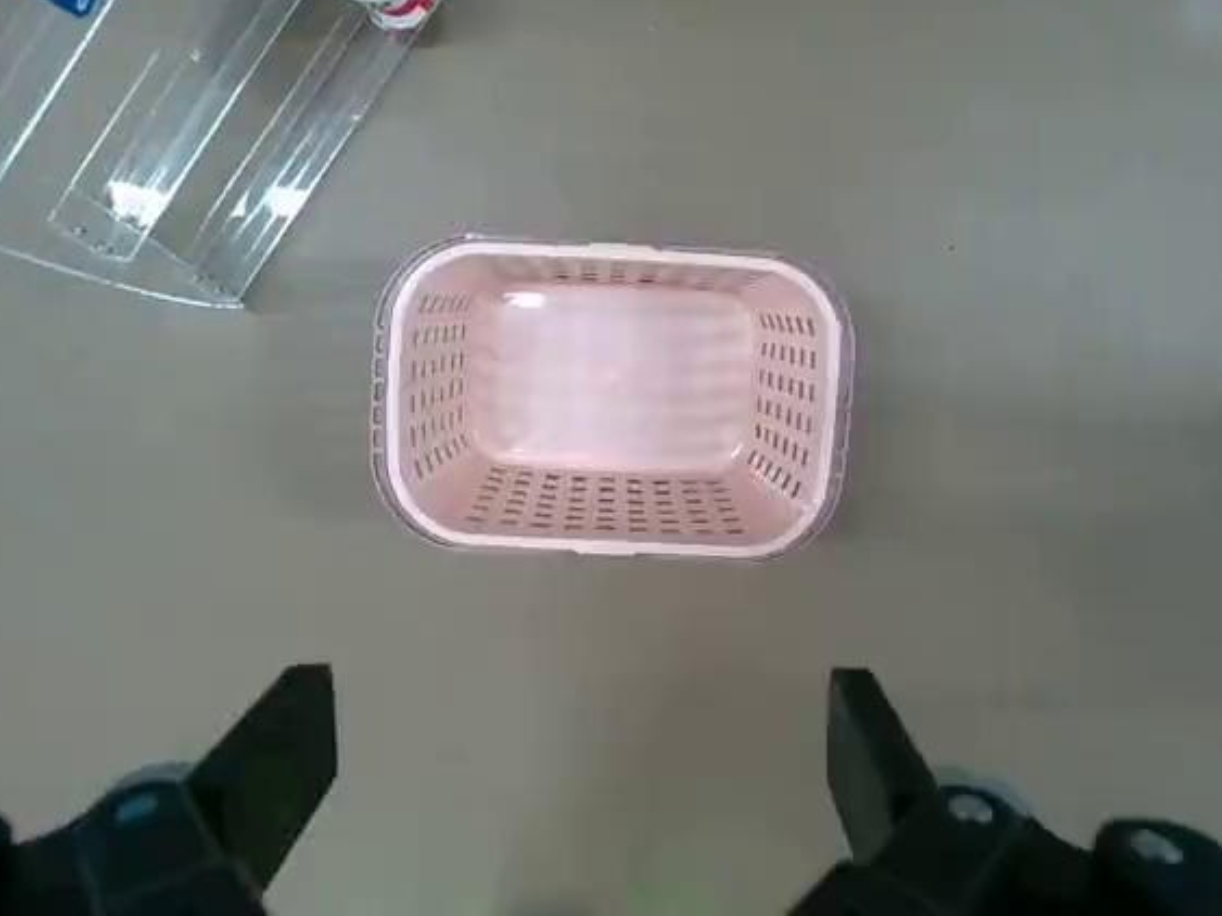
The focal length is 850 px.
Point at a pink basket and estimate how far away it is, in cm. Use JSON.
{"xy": [606, 396], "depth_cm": 70.1}
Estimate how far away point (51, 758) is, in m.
0.732
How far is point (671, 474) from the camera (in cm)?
70.3
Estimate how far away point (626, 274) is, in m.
0.615
